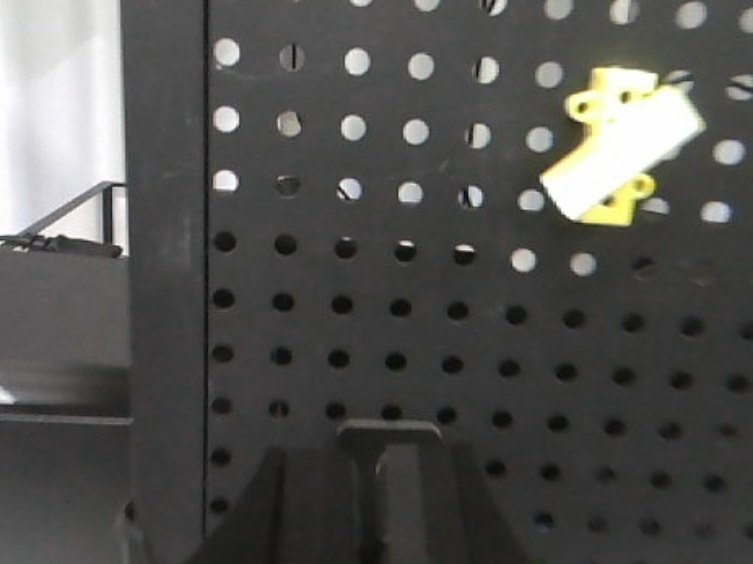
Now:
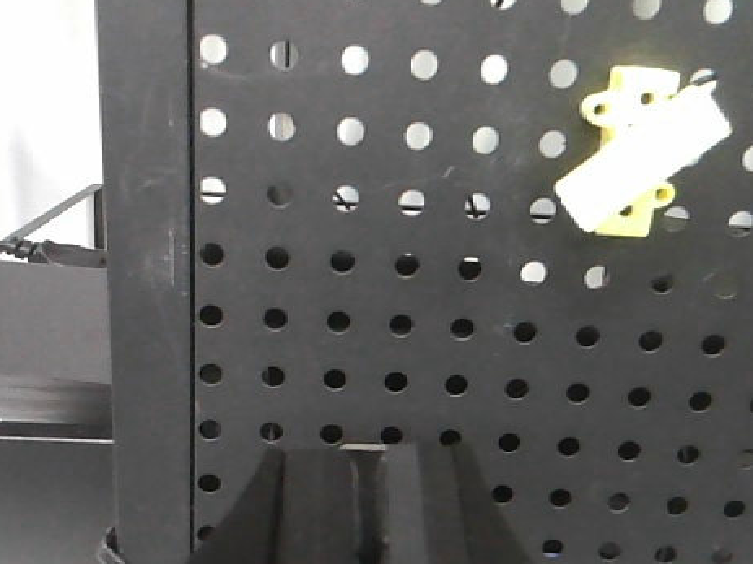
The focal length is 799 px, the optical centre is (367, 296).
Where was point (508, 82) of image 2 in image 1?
[498, 82]
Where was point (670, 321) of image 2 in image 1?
[651, 305]
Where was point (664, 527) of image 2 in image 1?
[648, 501]
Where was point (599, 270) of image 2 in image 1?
[584, 257]
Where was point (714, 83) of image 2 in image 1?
[689, 83]
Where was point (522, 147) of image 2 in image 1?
[512, 142]
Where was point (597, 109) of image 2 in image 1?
[581, 107]
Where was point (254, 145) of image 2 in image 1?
[264, 140]
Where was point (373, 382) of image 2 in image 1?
[374, 363]
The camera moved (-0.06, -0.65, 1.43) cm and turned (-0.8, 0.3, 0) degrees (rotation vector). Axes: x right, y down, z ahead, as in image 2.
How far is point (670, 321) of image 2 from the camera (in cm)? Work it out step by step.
Match in image 1: (651, 305)
Lens distortion: small
Without the rotation = (651, 305) rotated by (0.8, -0.3, 0) degrees = (646, 294)
Disparity in y = 294 - 321 = -27 px
Pixels from centre = 294 - 296 = -2 px
Depth = (focal length · move down - pixels from centre · move ahead) / disparity = (799 · (-0.65) - (-2) · 1.43) / (-27) = (-519.35 - (-2.86)) / (-27) = -516.49 / (-27) = 19.1 cm
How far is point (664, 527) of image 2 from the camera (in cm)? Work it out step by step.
Match in image 1: (648, 501)
Lens distortion: small
Without the rotation = (648, 501) rotated by (0.8, -0.3, 0) degrees = (642, 489)
Disparity in y = 489 - 527 = -38 px
Pixels from centre = 489 - 296 = 193 px
Depth = (focal length · move down - pixels from centre · move ahead) / disparity = (799 · (-0.65) - 193 · 1.43) / (-38) = (-519.35 - 275.99) / (-38) = -795.34 / (-38) = 20.9 cm
